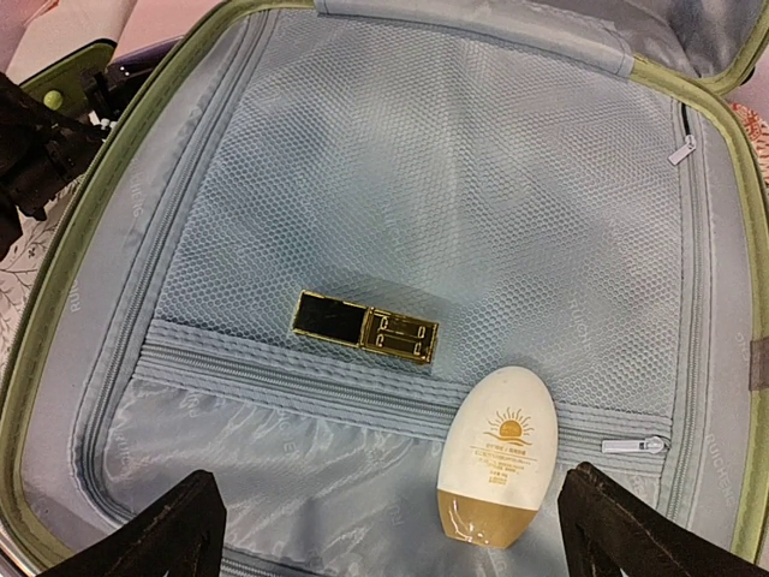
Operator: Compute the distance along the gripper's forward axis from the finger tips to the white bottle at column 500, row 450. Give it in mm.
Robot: approx. 77 mm
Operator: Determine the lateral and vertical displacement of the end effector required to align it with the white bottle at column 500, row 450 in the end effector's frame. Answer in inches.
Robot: right by 2.3 in; down by 2.8 in
